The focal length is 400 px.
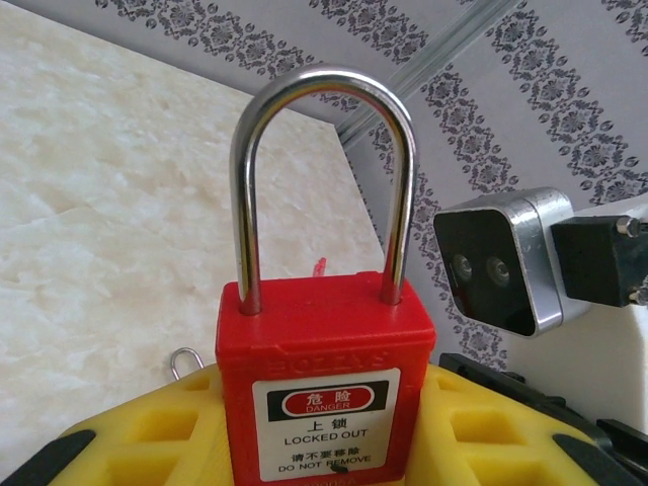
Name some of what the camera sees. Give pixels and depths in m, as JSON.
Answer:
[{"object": "red padlock", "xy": [322, 376], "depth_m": 0.070}]

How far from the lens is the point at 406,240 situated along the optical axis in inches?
2.78

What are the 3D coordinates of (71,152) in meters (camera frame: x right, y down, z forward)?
(-0.249, -0.095, 0.399)

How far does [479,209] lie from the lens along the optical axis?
0.128 meters

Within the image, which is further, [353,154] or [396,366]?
[353,154]

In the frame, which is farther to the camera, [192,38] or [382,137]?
[382,137]

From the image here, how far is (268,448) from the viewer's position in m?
0.078

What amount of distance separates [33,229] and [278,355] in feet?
1.207

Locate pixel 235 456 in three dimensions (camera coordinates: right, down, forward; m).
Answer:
(-0.016, 0.041, 0.077)

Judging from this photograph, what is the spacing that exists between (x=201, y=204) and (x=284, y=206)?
0.137 m

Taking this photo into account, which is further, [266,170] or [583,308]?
[266,170]

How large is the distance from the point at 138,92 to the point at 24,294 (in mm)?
293

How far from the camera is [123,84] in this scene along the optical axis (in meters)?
0.485

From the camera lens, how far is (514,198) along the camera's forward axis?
12.1 centimetres

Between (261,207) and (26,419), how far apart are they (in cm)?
34.9

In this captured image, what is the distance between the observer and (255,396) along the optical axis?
70 mm

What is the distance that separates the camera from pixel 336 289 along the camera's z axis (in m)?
0.081

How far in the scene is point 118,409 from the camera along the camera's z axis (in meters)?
0.069
